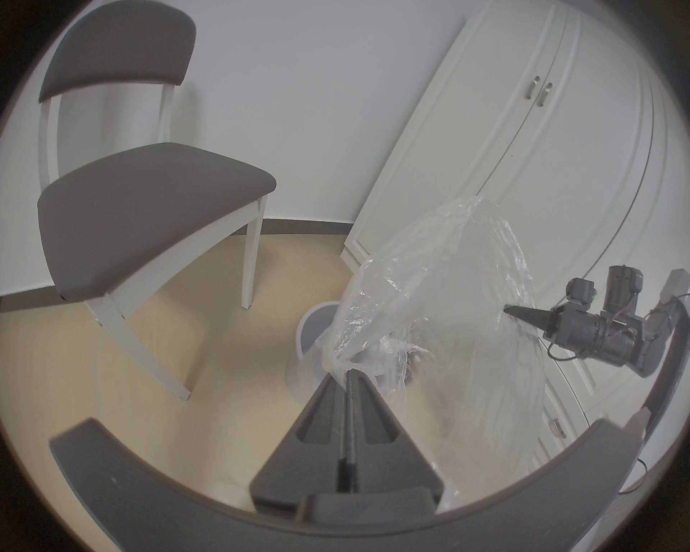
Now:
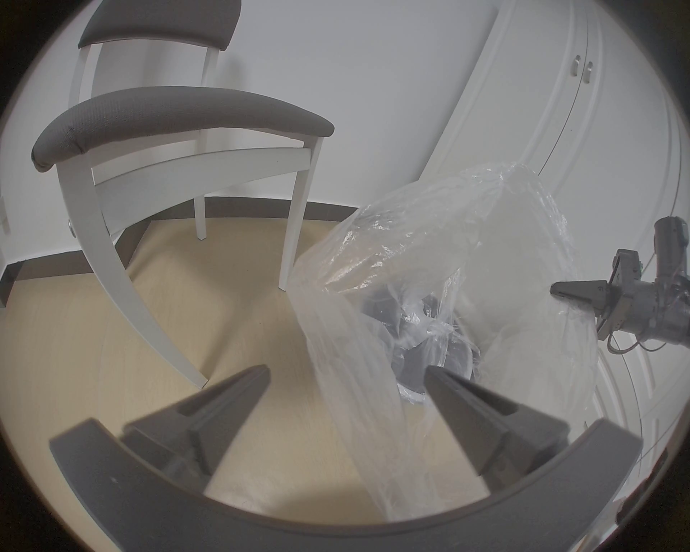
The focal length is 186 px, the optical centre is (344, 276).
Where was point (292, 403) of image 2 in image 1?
[261, 405]
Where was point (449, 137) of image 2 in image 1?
[396, 158]
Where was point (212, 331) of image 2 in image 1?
[190, 351]
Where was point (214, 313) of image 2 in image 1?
[189, 336]
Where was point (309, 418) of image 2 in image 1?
[276, 415]
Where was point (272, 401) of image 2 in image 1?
[246, 404]
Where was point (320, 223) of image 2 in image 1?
[278, 237]
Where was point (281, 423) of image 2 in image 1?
[254, 421]
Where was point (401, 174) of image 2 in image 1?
[354, 188]
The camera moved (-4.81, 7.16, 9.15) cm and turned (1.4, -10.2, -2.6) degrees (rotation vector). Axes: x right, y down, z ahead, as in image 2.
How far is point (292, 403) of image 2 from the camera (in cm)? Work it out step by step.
Same point in image 1: (261, 405)
Lens distortion: too large to triangulate
Estimated depth: about 33.8 cm
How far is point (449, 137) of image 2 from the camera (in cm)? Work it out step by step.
Same point in image 1: (396, 158)
Lens distortion: too large to triangulate
Estimated depth: about 53.9 cm
